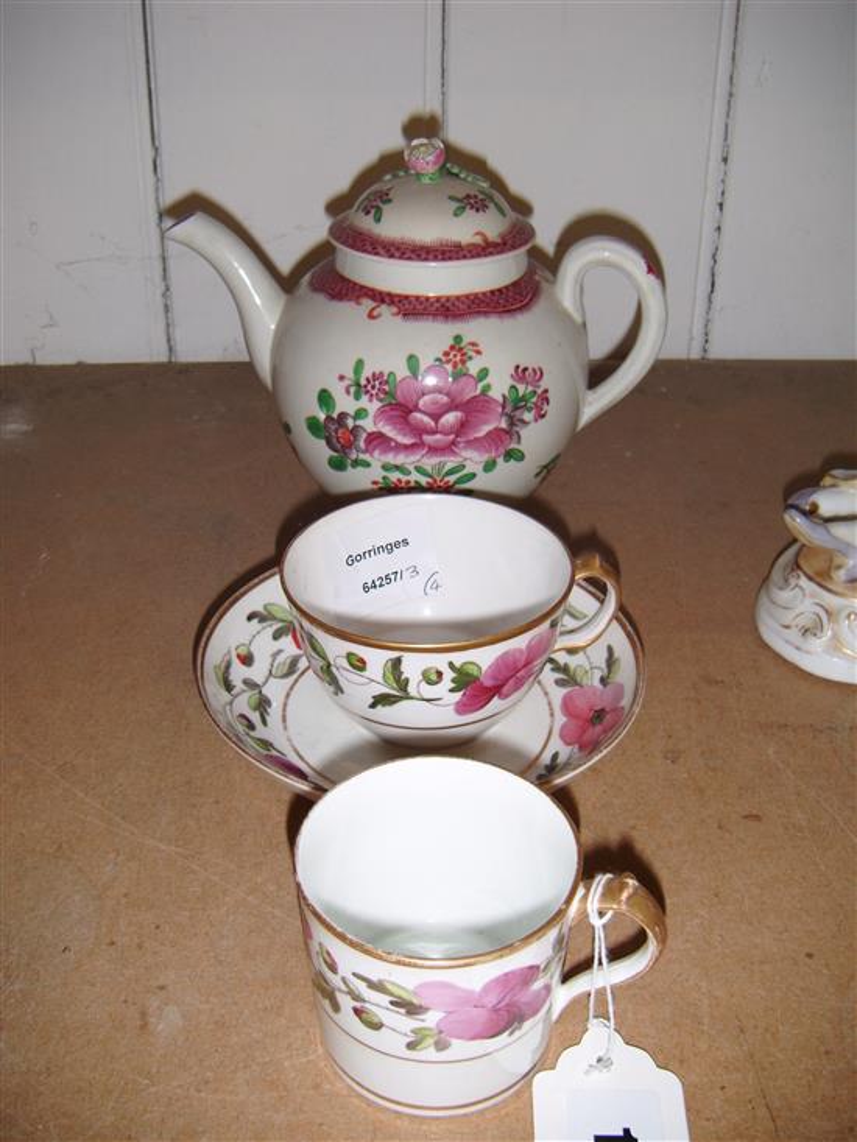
Is it the white string tie or the point at (398, 619) that's farther from the camera?
=> the point at (398, 619)
The saucer vs the point at (715, 560), which is nearer the lens?
=> the saucer
Who's closer to the camera, the teacup near (447, 929) or the teapot?
=> the teacup
What is the distance between the camera and the paper price tag near (385, 561)?
=> 594 mm
